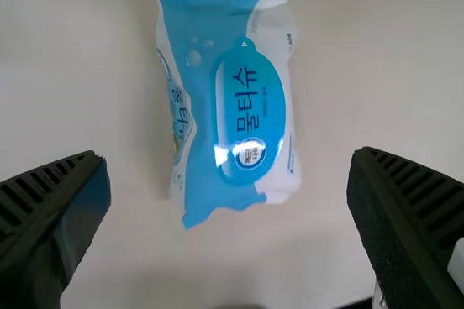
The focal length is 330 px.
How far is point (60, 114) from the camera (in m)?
0.194
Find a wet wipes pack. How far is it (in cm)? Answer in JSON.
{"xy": [224, 46], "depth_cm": 17.2}
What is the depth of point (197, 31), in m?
0.170
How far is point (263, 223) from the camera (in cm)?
26.5
